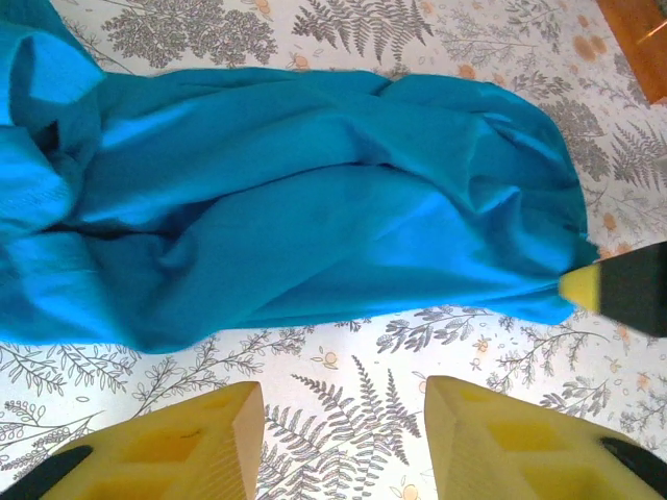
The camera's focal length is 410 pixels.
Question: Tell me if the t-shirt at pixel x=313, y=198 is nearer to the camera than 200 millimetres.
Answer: no

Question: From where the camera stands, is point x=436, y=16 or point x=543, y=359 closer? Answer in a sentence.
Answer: Point x=543, y=359 is the nearer one.

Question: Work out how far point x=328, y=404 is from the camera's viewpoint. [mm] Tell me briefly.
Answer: Depth: 253 millimetres.

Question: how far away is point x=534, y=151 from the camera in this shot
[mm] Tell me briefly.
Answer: Close to 353 millimetres.

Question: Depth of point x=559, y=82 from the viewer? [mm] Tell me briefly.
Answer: 474 millimetres.

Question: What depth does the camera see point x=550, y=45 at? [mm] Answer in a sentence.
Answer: The camera is 492 millimetres from point x=550, y=45.

